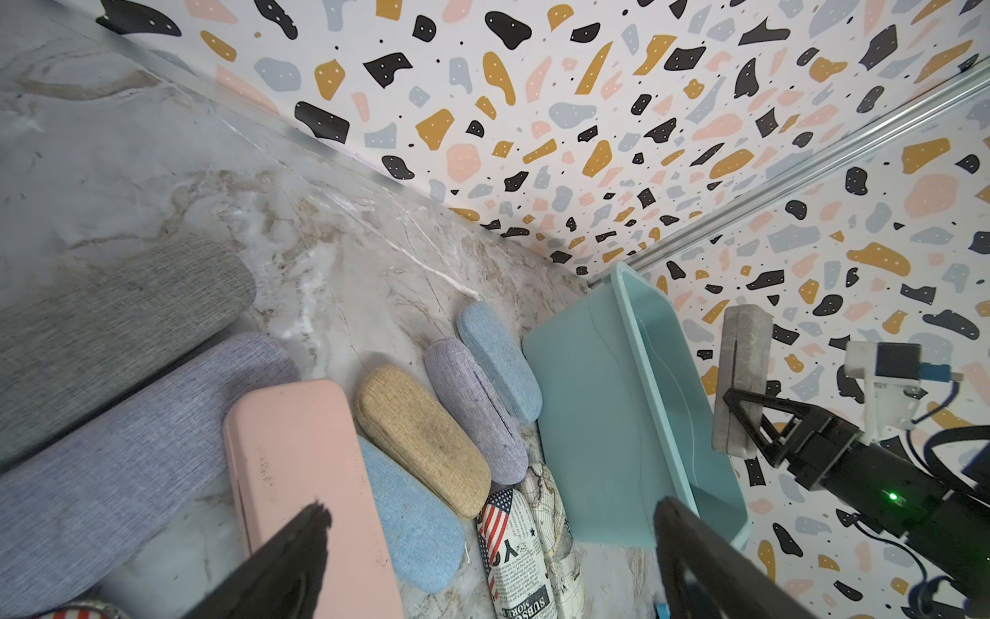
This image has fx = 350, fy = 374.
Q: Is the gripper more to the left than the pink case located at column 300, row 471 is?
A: nope
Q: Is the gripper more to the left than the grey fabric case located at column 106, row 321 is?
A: nope
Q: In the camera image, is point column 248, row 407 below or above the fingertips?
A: above
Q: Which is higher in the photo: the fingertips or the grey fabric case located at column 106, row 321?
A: the grey fabric case located at column 106, row 321
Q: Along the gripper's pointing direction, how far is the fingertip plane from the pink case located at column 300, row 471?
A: 8.4 cm
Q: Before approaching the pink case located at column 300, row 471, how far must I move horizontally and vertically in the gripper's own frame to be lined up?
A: 11.1 cm left, 7.8 cm down
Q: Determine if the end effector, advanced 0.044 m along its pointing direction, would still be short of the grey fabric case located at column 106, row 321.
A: yep
